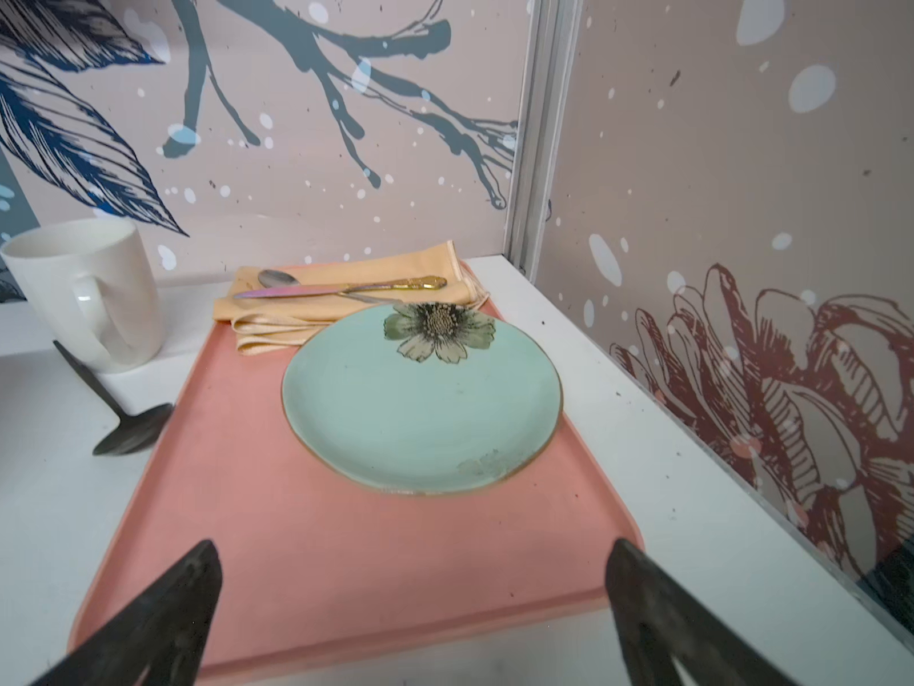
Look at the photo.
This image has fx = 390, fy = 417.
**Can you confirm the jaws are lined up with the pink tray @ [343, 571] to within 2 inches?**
no

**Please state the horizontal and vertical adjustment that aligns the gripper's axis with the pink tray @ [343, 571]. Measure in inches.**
left by 1.4 inches, then down by 3.8 inches

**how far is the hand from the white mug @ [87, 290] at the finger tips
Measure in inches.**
10.9 inches

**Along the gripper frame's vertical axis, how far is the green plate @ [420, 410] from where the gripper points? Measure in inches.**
down by 3.1 inches

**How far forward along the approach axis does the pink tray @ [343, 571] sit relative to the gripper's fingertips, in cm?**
6.3 centimeters

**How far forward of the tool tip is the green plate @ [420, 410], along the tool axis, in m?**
0.163 meters

